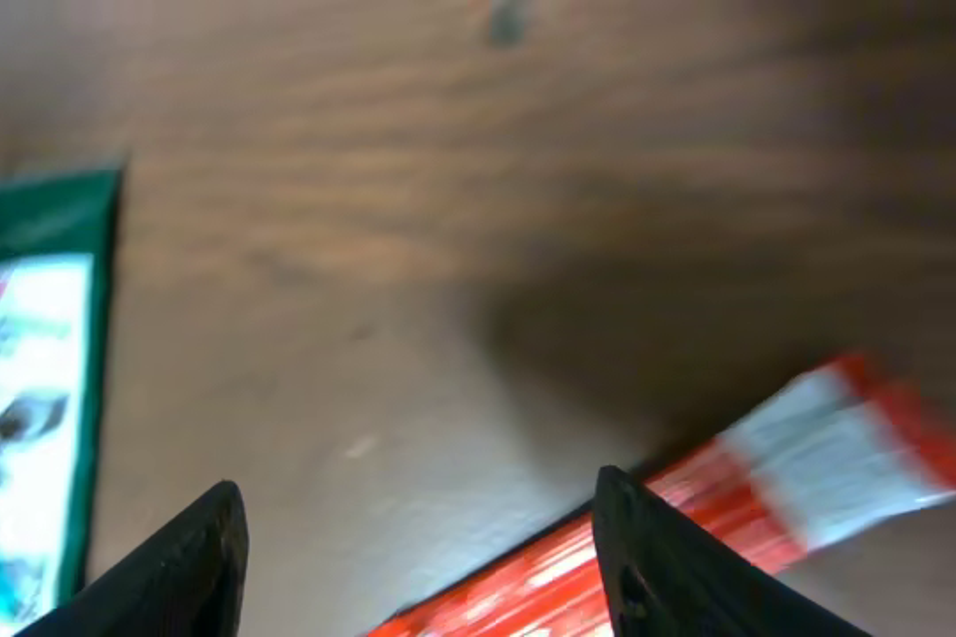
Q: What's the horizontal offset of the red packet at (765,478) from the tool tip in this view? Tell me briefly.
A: 3.3 inches to the right, approximately.
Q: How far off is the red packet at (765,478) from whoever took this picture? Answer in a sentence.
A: I'd say 5.2 inches.
